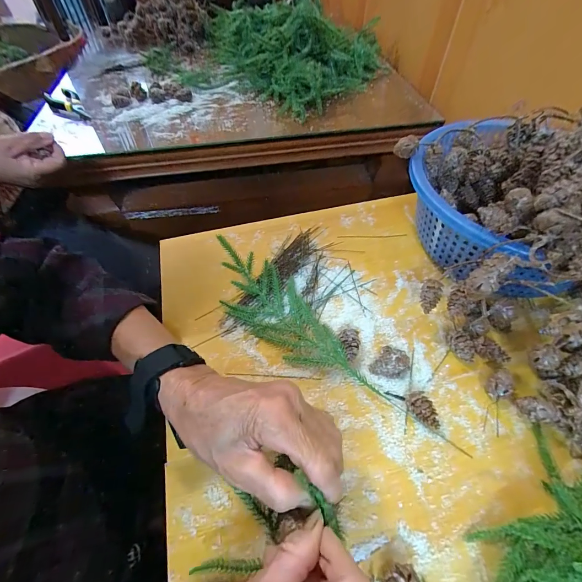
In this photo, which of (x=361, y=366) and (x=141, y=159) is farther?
(x=141, y=159)

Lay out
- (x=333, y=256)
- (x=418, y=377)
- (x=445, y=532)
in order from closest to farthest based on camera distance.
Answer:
(x=445, y=532) < (x=418, y=377) < (x=333, y=256)

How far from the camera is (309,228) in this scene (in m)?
0.470

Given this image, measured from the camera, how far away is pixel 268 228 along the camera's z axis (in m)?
0.470

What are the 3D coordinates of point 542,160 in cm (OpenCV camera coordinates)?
(26.7, -13.9, 33.7)

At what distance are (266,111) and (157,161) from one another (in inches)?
9.92

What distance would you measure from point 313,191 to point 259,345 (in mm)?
484

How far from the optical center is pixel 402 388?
32.4 centimetres

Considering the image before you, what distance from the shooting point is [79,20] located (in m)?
1.969

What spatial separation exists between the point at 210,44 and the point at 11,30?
104.1 centimetres

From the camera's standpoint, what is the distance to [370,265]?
430 millimetres

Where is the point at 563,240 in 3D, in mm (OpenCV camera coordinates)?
(233, -43, 271)

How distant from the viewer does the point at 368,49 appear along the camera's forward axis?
0.747m

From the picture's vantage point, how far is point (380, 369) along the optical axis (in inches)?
12.98

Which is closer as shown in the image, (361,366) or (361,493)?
(361,493)

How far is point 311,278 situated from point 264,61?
0.587 metres

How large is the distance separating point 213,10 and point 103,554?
4.037 feet

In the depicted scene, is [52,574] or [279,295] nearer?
[52,574]

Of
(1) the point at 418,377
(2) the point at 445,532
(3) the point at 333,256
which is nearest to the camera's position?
(2) the point at 445,532

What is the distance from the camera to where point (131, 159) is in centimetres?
56.8

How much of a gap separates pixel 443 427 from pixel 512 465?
0.063m

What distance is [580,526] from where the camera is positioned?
0.753 feet

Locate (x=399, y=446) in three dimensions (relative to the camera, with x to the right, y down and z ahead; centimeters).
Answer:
(10.1, 14.4, 29.4)
